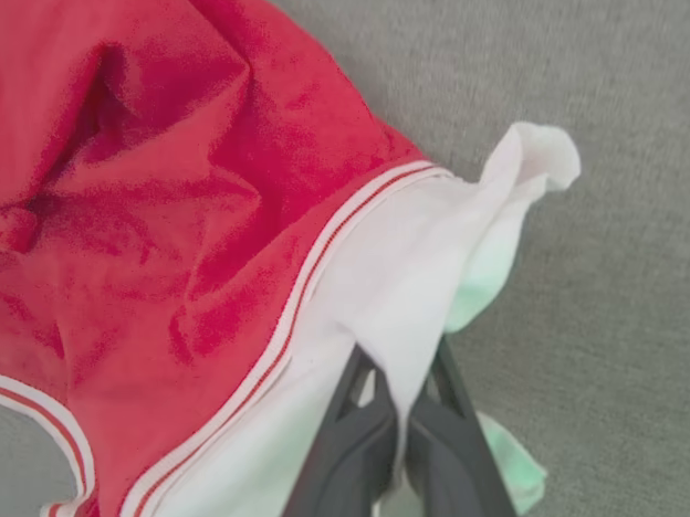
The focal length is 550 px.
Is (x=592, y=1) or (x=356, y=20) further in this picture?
(x=356, y=20)

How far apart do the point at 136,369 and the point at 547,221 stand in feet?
0.51

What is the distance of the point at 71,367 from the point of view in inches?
8.80

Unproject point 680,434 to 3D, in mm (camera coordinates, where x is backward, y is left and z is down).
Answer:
(-163, -104, 55)

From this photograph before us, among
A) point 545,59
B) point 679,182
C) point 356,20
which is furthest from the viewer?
point 356,20

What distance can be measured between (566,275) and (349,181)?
7.8 cm

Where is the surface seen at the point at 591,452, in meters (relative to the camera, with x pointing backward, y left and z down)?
(-0.173, -0.079, 0.063)

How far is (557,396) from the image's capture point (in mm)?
178

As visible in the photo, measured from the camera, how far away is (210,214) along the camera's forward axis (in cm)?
19.9

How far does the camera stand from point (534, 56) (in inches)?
7.46

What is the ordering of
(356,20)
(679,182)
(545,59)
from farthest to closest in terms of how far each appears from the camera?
(356,20), (545,59), (679,182)

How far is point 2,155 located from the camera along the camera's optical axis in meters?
0.22

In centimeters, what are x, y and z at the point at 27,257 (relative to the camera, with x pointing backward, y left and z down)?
(-23.9, 13.3, 0.0)

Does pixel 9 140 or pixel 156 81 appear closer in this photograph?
pixel 156 81

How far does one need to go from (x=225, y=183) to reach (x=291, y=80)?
0.139 ft

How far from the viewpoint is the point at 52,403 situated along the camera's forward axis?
0.23 meters

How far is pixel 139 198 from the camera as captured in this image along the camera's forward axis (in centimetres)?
21.2

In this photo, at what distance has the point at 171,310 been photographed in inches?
8.23

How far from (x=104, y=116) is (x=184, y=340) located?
0.305ft

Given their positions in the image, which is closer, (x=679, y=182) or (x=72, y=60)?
(x=679, y=182)

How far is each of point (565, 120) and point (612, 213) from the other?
0.04 metres

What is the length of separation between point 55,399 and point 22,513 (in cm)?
8.2

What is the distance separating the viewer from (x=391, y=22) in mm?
212
